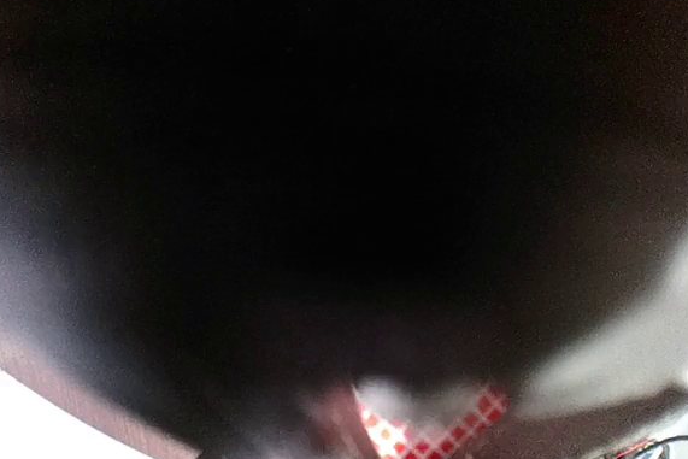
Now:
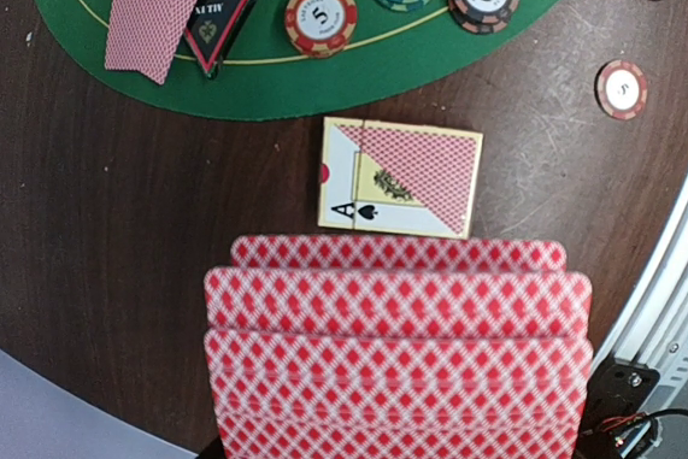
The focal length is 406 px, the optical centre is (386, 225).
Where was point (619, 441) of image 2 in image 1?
out of view
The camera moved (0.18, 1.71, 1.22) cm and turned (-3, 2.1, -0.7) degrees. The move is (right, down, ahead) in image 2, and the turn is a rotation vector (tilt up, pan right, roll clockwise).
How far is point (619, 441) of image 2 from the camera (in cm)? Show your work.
Same point in image 1: out of view, so can't triangulate
Estimated depth ≈ 33.7 cm
